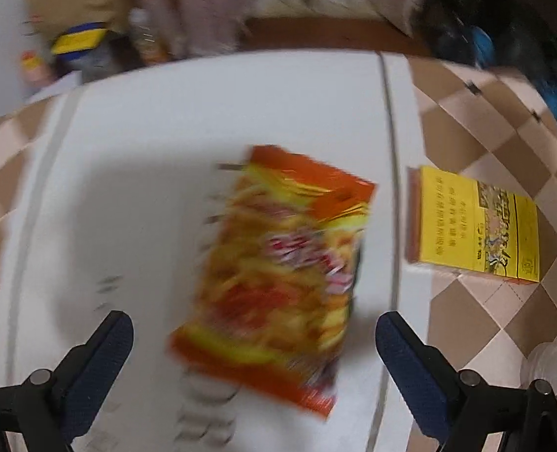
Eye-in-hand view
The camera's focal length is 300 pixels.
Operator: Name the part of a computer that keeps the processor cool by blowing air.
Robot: The fan
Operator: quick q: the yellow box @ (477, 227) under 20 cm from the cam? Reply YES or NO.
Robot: YES
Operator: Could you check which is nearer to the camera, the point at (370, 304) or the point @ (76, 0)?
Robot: the point at (370, 304)
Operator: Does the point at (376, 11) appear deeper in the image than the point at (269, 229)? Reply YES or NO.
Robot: YES
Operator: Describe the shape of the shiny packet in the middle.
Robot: It is roughly rectangular and looks fairly flat.
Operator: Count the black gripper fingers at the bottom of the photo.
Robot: Two
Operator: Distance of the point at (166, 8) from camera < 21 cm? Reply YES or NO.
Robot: NO
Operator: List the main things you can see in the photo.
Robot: A shiny red and orange packet on a white surface, a yellow box, a brown and tan checkered surface, two black gripper fingers and some blurry items in the background.
